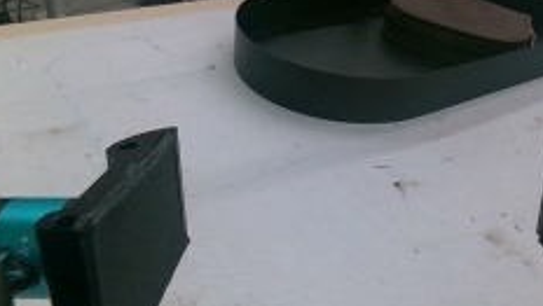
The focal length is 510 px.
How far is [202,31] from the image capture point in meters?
0.390

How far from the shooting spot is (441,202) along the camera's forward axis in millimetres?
241

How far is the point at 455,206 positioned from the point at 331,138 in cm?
7.7

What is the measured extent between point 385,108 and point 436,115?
40mm

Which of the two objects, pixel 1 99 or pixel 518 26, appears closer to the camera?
pixel 1 99

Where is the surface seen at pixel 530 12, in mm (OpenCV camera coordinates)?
(232, -126, 435)

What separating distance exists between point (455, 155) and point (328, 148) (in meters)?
0.071

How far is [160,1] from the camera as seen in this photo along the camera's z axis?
2.140 m

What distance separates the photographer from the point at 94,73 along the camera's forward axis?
0.326 m

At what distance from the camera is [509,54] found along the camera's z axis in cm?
32.2

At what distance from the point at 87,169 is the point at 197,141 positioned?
2.17 inches

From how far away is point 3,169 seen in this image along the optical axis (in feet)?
0.809

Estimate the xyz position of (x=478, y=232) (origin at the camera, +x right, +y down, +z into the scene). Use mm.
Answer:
(95, 36, 225)

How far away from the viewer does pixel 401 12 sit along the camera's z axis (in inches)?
14.70

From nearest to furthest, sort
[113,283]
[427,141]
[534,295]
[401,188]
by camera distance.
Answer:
[113,283] < [534,295] < [401,188] < [427,141]

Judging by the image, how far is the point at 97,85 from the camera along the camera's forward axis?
31.6cm

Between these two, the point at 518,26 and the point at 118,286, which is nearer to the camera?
the point at 118,286

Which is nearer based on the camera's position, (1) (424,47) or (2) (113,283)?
(2) (113,283)

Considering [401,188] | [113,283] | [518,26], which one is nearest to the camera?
[113,283]

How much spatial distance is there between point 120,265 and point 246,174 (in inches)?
6.78

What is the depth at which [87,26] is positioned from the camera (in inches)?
15.18

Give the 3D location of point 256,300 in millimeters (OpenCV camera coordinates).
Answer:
(-5, 55, 190)

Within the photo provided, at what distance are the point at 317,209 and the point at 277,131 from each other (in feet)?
0.212
